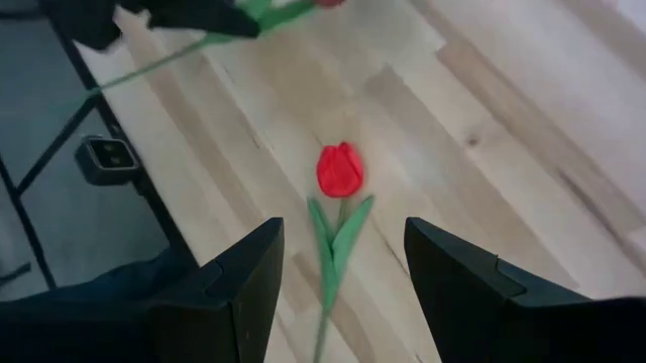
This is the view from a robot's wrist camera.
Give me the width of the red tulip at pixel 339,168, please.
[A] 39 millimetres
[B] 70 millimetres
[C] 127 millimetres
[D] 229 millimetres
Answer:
A
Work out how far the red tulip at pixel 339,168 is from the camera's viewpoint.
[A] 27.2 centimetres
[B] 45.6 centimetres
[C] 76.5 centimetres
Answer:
A
